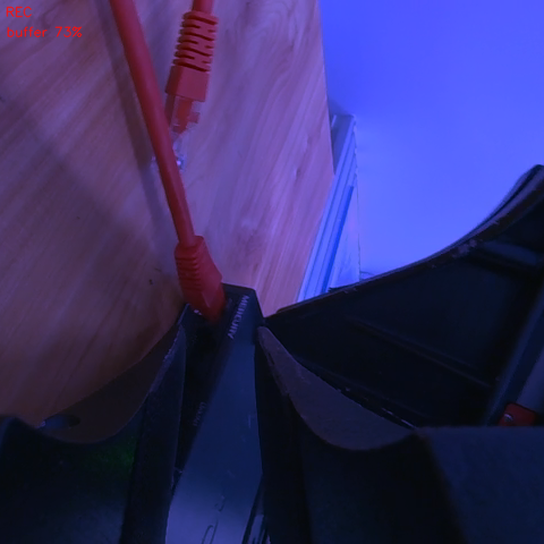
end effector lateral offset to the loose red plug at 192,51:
Left 7 millimetres
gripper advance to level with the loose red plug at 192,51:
42 millimetres
